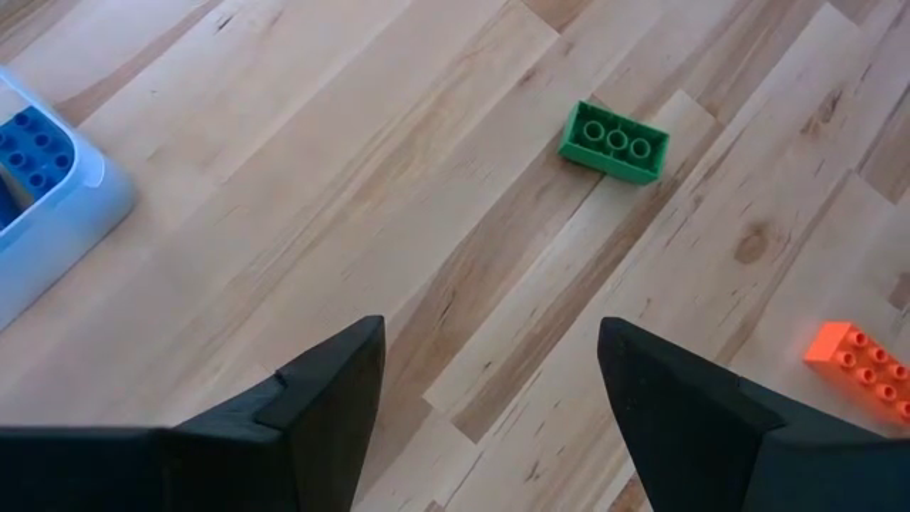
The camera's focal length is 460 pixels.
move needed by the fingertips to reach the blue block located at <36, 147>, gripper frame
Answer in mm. 244 to the left, then 28 up, then 161 forward
